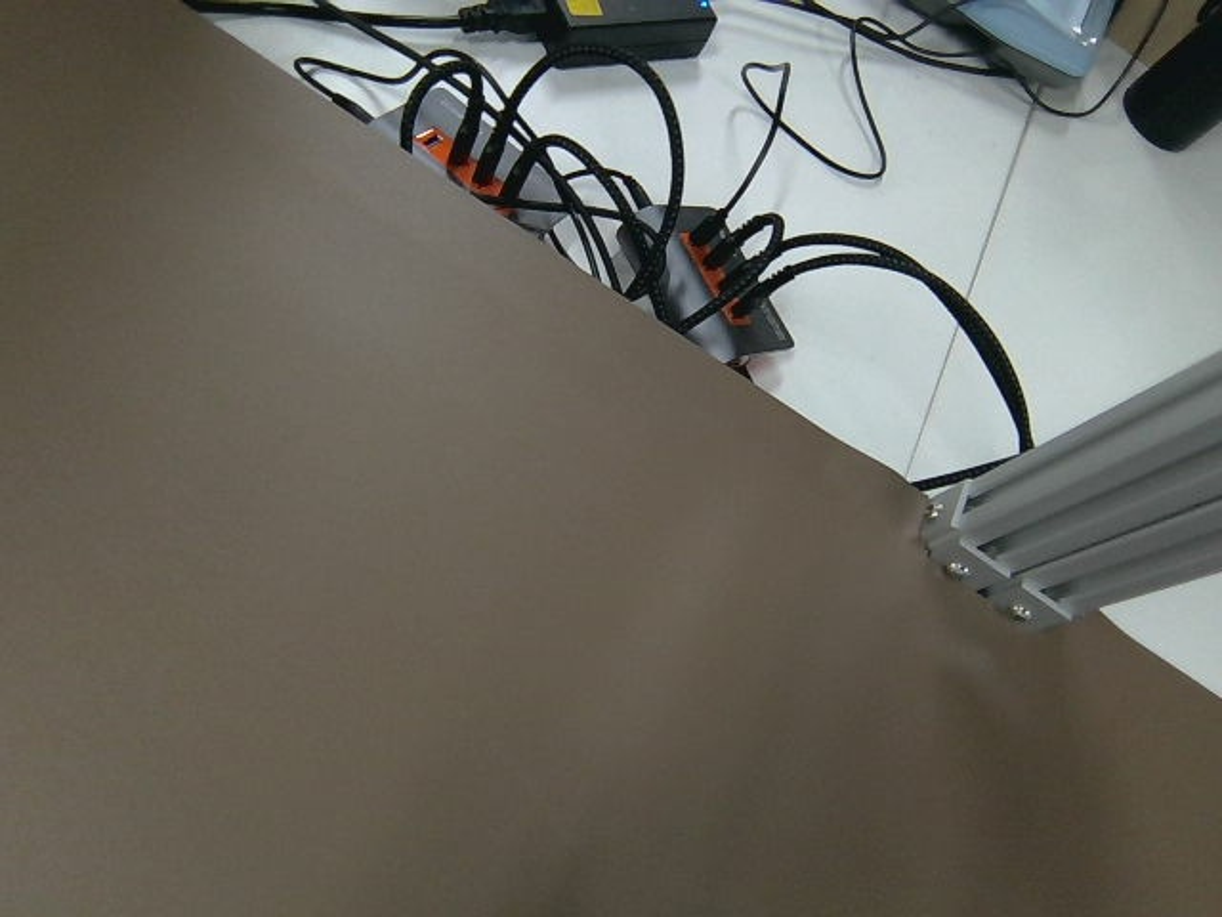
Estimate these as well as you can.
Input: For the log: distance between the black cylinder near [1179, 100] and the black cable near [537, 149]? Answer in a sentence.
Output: A string stretched from the black cylinder near [1179, 100] to the black cable near [537, 149] would measure 58 centimetres.
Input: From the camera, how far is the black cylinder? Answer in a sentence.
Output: The distance from the camera to the black cylinder is 70 centimetres.
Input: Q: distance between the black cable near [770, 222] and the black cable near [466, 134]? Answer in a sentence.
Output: The actual distance between the black cable near [770, 222] and the black cable near [466, 134] is close to 15 centimetres.
